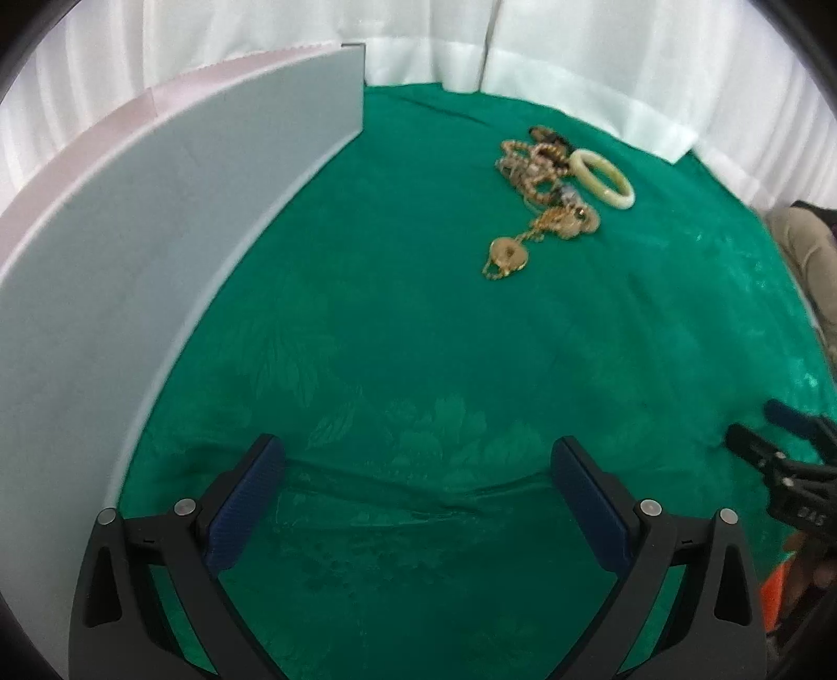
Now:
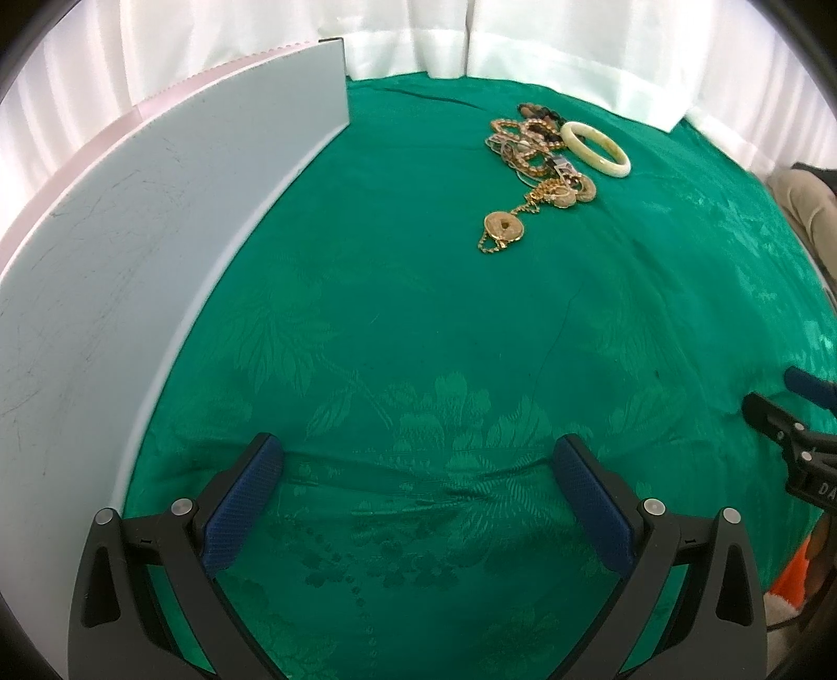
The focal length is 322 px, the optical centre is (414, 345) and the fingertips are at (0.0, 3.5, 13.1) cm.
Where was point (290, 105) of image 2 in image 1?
[307, 110]
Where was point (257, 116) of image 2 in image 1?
[274, 119]
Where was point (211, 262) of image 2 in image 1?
[218, 264]
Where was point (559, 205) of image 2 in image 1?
[562, 236]
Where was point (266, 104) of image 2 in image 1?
[285, 107]
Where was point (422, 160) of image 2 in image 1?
[432, 178]
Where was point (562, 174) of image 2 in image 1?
[567, 204]
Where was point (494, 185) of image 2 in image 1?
[500, 209]
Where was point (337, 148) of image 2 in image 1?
[349, 156]
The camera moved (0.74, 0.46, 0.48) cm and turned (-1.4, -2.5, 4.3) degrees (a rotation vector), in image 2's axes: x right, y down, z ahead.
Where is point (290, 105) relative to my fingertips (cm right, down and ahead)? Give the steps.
In image 1: (307, 110)
Lens distortion: too large to triangulate
Estimated depth ≈ 16.8 cm
Right of the camera ≈ -8.8 cm
Down from the camera ≈ -17.0 cm
Offset = (right, down, depth) − fingertips = (-8.8, -17.0, 16.8) − (0.0, 3.5, 13.1) = (-8.8, -20.5, 3.7) cm
Between the fingers? no
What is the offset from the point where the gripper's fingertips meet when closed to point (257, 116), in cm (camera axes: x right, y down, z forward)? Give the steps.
In image 1: (274, 119)
Lens distortion: too large to triangulate
Estimated depth ≈ 14.2 cm
Right of the camera ≈ -9.7 cm
Down from the camera ≈ -14.0 cm
Offset = (right, down, depth) − fingertips = (-9.7, -14.0, 14.2) − (0.0, 3.5, 13.1) = (-9.7, -17.5, 1.1) cm
Between the fingers? no
